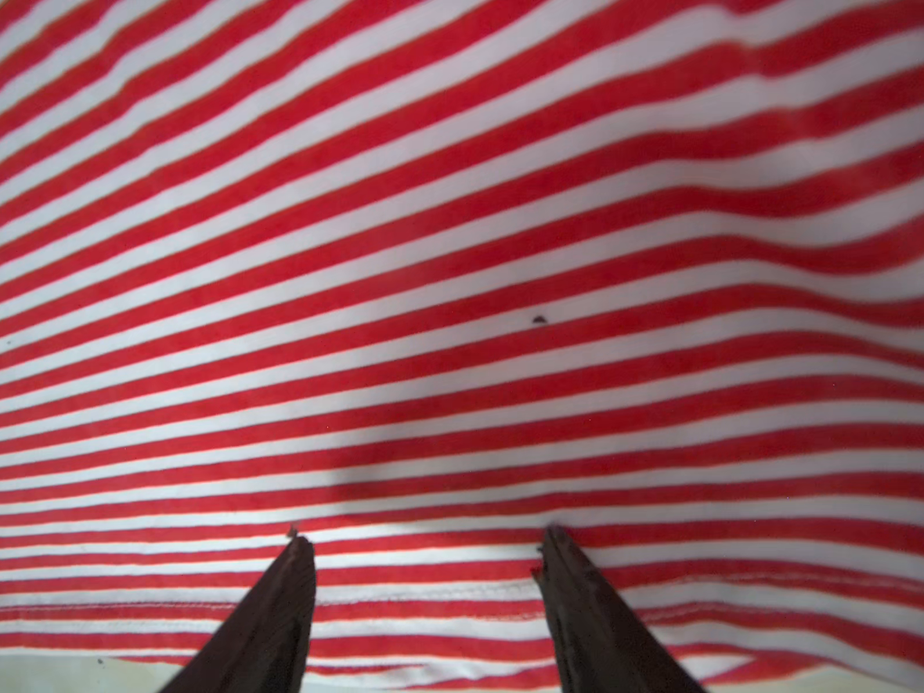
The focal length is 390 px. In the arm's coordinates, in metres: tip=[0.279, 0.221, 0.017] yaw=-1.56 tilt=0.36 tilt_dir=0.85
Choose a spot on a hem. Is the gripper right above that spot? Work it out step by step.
Hem: at (126, 603)
Where the gripper would land: (446, 524)
Error right in the image ~ -0.126 m
Error up in the image ~ -0.058 m
Image right, in the arm's axes = (cos(yaw), sin(yaw)) = (cos(-1.56), sin(-1.56)) = (0.011, -1.000)
Image up, in the arm's axes = (-sin(yaw), cos(yaw)) = (1.000, 0.011)
Move = error right * image right + error up * image up = -0.126 * (0.011, -1.000) + (-0.058) * (1.000, 0.011) = (-0.059, 0.125) m
Target = tip + move = (0.279, 0.221) + (-0.059, 0.125) = (0.220, 0.346) m
Length of the move = sqrt((-0.059)**2 + 0.125**2) = 0.138 m
Lined up (within 0.02 m)? 0.138 >= 0.02, so no
